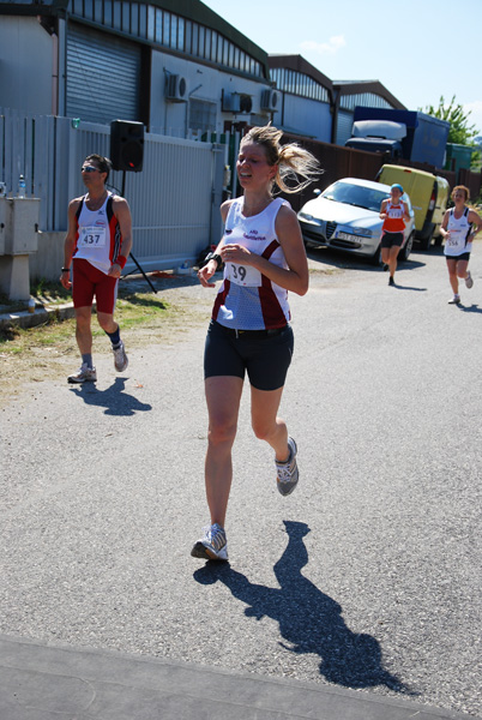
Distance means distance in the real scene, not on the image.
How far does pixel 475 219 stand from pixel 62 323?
22.8 ft

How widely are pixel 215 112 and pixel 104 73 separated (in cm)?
638

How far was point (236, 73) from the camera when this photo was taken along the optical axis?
28.6m

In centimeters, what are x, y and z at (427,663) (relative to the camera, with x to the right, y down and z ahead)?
(74, 120, 348)

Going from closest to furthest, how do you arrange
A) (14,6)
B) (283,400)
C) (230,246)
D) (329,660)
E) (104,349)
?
1. (329,660)
2. (230,246)
3. (283,400)
4. (104,349)
5. (14,6)

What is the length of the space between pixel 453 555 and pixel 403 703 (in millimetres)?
1475

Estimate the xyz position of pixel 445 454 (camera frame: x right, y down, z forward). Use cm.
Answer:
(148, 68, 638)

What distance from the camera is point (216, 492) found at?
432 centimetres

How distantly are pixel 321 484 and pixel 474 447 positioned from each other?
1.60m

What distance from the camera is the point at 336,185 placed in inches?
862

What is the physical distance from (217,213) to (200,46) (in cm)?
1043

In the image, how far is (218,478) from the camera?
432 cm

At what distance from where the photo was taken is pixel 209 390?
4.35m

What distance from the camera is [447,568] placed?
4.38 meters

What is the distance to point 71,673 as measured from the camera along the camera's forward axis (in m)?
3.22

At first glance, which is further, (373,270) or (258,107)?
(258,107)

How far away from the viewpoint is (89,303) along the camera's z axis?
802 cm

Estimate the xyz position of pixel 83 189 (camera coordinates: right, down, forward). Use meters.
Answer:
(-2.45, -2.66, 13.70)

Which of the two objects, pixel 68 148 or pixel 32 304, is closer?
pixel 32 304

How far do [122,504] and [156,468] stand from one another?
709mm

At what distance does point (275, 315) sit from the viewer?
437 cm

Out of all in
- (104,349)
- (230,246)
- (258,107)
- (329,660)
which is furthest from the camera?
(258,107)

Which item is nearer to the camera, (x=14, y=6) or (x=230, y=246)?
(x=230, y=246)
